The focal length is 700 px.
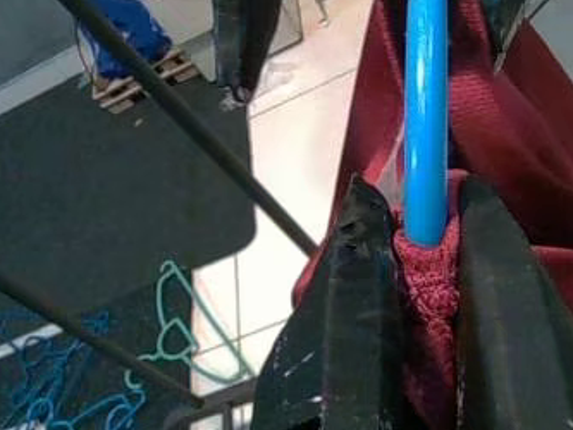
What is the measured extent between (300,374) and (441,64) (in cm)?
4.3

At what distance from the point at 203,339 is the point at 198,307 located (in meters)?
0.065

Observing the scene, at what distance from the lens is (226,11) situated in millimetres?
211

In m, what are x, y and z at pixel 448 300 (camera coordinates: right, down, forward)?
(0.019, 0.010, 0.080)

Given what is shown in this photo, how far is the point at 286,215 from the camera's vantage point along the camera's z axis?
0.780 meters

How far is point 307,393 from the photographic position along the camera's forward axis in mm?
67

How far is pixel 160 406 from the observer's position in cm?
114.0

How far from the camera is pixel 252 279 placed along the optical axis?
47.40 inches

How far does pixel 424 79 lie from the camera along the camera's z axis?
0.282 ft

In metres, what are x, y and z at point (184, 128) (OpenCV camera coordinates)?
(-0.099, -0.086, 0.690)

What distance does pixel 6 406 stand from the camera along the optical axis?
127.7 cm

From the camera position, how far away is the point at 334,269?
7.9 centimetres

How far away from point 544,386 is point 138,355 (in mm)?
1198

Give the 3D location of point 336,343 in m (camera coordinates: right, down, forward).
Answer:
(0.005, 0.012, 0.070)

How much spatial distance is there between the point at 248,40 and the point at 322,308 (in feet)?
0.521

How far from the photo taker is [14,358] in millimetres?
1336
